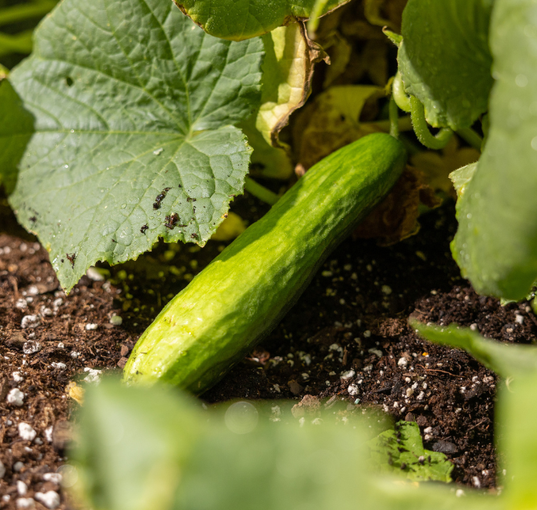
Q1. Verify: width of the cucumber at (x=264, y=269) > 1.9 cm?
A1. Yes

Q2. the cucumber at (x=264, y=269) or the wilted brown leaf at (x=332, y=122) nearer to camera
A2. The cucumber

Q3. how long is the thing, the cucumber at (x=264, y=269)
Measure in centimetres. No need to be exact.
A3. 15 cm

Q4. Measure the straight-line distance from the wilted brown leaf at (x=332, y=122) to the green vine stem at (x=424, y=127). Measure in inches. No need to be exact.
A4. 3 in

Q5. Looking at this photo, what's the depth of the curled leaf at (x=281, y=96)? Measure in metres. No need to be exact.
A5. 0.37 m

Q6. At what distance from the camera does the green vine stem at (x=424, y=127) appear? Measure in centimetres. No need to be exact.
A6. 34 cm

